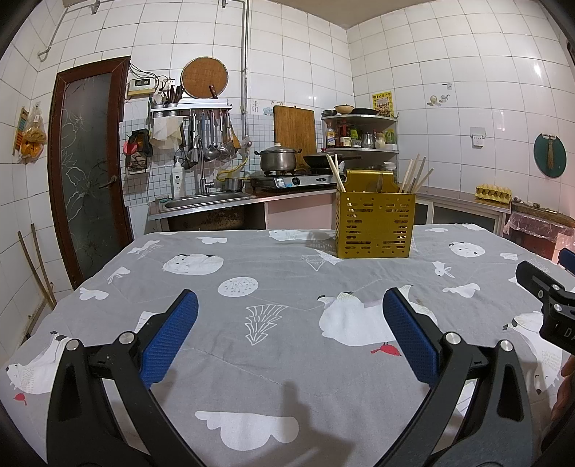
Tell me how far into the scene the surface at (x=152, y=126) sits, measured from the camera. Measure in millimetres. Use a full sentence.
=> Measured from the camera, the surface at (x=152, y=126) is 1109 millimetres away.
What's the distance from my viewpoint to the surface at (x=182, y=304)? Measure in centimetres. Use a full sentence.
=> From the viewpoint of this photo, the surface at (x=182, y=304) is 9.3 centimetres away.
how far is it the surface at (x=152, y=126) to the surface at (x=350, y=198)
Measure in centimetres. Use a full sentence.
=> The 3D distance between the surface at (x=152, y=126) and the surface at (x=350, y=198) comes to 134.8 centimetres.
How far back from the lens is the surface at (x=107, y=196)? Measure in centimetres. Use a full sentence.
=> The surface at (x=107, y=196) lies at roughly 115.0 centimetres from the camera.
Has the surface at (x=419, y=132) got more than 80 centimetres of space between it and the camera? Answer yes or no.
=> yes
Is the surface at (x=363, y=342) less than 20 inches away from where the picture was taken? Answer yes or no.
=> yes
